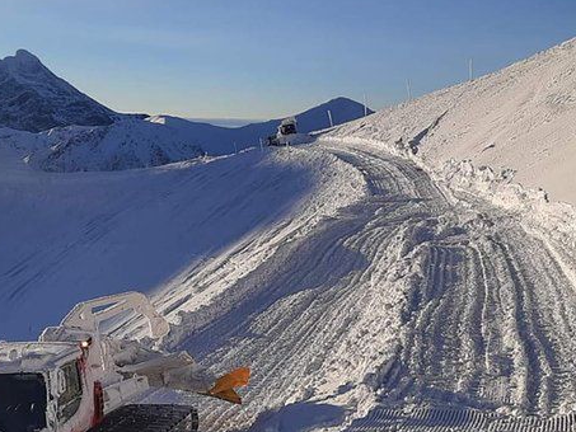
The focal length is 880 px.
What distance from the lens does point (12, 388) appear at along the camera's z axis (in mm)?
8662

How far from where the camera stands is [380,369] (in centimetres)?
1082

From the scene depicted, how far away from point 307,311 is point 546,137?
1434 centimetres

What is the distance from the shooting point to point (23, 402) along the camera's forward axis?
8605 millimetres

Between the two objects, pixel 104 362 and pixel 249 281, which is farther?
pixel 249 281

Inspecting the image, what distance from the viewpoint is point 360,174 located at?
28.8 m

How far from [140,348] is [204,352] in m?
2.46

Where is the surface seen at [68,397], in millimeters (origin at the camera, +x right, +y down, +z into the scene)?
(-2269, 1871, 8947)

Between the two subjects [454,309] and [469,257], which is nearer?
[454,309]

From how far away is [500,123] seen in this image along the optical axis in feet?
104

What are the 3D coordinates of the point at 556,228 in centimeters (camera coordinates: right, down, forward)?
(555, 26, 1817)

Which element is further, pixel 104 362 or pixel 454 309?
pixel 454 309

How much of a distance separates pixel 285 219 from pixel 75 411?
16.4 metres

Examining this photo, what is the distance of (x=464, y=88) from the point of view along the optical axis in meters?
45.4

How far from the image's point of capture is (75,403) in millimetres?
9104

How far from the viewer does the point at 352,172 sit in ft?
97.0

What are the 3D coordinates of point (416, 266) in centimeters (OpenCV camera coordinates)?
(238, 94, 1623)

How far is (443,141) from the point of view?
112 ft

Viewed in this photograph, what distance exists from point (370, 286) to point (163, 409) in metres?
6.31

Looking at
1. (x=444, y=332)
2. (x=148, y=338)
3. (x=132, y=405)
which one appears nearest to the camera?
(x=132, y=405)

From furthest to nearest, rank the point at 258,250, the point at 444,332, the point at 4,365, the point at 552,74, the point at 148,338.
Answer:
the point at 552,74, the point at 258,250, the point at 148,338, the point at 444,332, the point at 4,365

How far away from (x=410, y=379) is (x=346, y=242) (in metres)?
9.33

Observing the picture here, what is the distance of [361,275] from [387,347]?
16.8 feet
